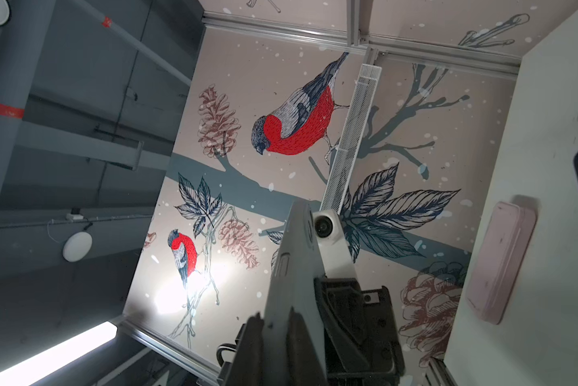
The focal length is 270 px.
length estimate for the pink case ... 0.197 m
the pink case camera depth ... 0.472 m
